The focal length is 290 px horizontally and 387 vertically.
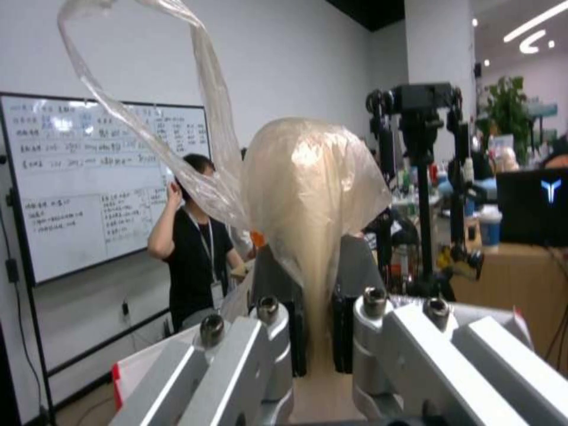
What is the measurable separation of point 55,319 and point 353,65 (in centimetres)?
529.1

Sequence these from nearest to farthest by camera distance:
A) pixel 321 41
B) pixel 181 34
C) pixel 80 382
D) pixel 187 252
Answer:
pixel 187 252 < pixel 80 382 < pixel 181 34 < pixel 321 41

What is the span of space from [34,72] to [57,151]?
1.409 feet

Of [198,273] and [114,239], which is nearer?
[198,273]

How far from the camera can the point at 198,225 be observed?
1.76 metres

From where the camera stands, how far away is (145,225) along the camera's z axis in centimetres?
239.5

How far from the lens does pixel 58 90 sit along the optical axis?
202.3cm

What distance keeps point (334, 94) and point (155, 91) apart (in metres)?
3.20

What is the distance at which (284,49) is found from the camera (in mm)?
3970

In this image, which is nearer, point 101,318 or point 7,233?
point 7,233

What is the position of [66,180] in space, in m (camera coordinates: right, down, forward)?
(-1.505, -0.184, 1.963)

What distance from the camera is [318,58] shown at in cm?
458.8

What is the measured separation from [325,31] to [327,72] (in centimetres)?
50.7

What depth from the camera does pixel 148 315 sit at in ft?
8.59

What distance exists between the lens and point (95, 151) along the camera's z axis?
210.9 cm

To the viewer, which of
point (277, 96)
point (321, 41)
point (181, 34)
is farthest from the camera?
point (321, 41)

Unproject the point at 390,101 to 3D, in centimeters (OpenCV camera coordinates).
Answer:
(28.7, -23.4, 78.3)

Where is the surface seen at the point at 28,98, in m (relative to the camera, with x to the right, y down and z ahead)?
(-1.653, -0.570, 1.834)

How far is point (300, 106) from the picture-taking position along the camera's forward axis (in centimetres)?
421.2

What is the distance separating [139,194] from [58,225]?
58.0cm

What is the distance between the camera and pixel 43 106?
6.188ft

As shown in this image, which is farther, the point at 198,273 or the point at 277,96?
the point at 277,96

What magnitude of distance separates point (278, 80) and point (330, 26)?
173.1cm
